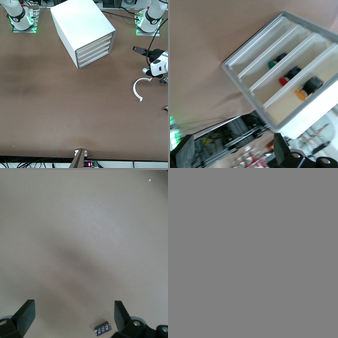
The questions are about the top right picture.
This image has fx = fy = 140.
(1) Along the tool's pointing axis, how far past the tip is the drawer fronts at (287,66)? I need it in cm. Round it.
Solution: The drawer fronts at (287,66): 26 centimetres.
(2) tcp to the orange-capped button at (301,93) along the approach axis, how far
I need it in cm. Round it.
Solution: The orange-capped button at (301,93): 24 centimetres.
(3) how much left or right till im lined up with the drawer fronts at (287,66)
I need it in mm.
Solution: 146 millimetres to the right, roughly.
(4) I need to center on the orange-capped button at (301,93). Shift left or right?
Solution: My answer: right.
